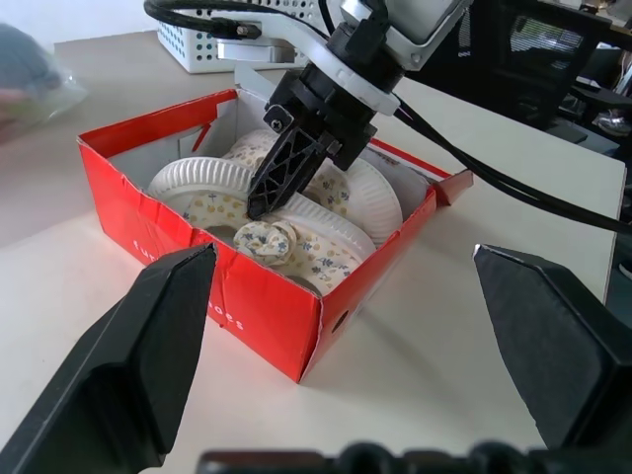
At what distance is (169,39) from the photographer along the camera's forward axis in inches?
22.41

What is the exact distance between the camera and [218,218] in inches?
10.59

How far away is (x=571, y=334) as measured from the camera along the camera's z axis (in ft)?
0.215

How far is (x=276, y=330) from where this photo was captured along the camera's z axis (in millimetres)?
207

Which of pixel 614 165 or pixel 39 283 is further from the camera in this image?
pixel 614 165

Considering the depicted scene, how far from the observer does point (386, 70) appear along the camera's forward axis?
8.33 inches

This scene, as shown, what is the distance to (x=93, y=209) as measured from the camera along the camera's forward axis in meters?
0.301

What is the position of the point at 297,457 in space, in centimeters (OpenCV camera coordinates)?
(-0.2, 2.7, 4.7)

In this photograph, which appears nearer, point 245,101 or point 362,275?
point 362,275

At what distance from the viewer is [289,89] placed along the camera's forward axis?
230 millimetres

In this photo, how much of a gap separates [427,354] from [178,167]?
208 millimetres

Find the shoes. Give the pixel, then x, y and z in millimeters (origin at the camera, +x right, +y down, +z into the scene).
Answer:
[297,211], at (-10, -17, 259)

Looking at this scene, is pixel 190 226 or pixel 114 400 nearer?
pixel 114 400

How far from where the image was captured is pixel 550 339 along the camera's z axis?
7.1cm

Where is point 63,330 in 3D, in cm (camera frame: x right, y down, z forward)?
(-14.2, 5.3, 22.1)

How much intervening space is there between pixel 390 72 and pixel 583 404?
19.1cm

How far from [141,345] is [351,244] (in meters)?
0.194

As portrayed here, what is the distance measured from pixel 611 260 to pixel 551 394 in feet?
1.247
